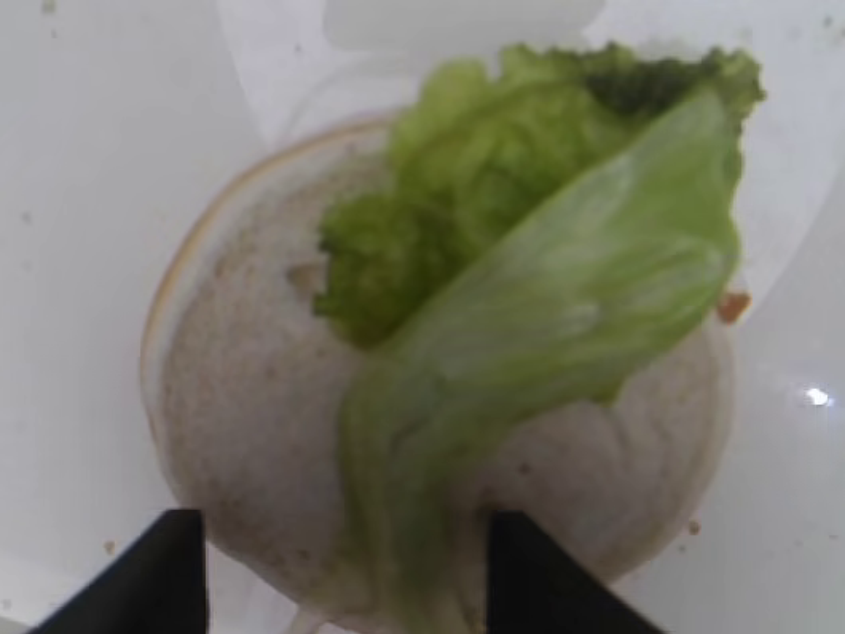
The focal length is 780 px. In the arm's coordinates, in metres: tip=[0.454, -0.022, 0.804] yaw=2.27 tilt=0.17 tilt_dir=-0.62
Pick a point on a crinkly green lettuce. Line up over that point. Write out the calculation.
Crinkly green lettuce: pixel (536, 287)
Going straight down, the gripper lands at: (356, 535)
Gap right in the picture ≈ 0.024 m
Gap up in the picture ≈ 0.048 m
Picture right, in the arm's axes = (cos(yaw), sin(yaw)) = (cos(2.27), sin(2.27)) = (-0.644, 0.765)
Picture up, in the arm's axes = (-sin(yaw), cos(yaw)) = (-0.765, -0.644)
Move = gap right * picture right + gap up * picture up = 0.024 * (-0.644, 0.765) + 0.048 * (-0.765, -0.644) = (-0.052, -0.013) m
New position = tip + move = (0.454, -0.022) + (-0.052, -0.013) = (0.402, -0.035) m
Length of the move = sqrt((-0.052)^2 + (-0.013)^2) = 0.054 m
Lined up to begin with (within 0.02 m)? 0.054 >= 0.02, so no
